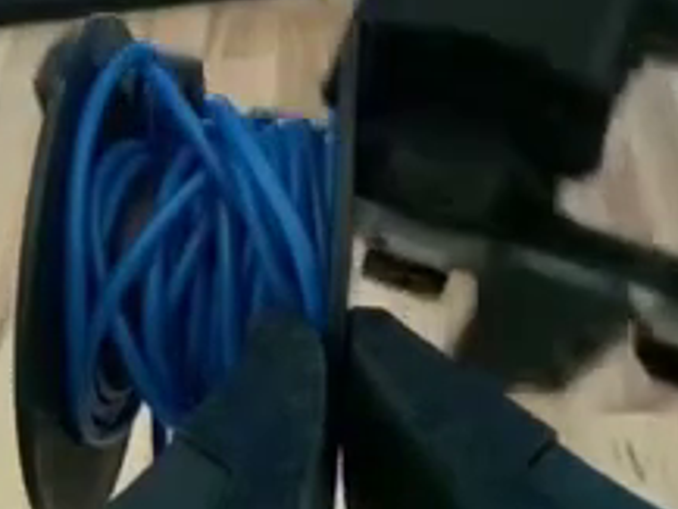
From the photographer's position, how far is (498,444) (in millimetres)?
74

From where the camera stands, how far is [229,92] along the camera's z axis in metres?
0.568

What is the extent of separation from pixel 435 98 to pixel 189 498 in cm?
15.8

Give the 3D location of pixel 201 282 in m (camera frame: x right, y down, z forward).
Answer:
(-0.017, 0.003, 0.124)

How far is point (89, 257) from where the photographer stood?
0.121m

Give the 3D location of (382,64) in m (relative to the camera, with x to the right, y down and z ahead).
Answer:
(0.008, -0.039, 0.205)

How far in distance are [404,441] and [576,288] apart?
5.63 inches

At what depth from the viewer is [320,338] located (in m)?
0.097

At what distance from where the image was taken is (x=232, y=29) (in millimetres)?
603

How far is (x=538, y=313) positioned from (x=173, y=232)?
109mm

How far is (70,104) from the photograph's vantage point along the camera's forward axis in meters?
0.123

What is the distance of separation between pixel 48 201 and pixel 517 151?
123 mm

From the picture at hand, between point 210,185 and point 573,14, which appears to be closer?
point 210,185

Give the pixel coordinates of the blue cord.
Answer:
(176,238)

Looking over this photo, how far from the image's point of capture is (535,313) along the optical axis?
0.214 metres

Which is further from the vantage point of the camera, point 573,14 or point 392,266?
point 392,266

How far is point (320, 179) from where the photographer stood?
124 mm
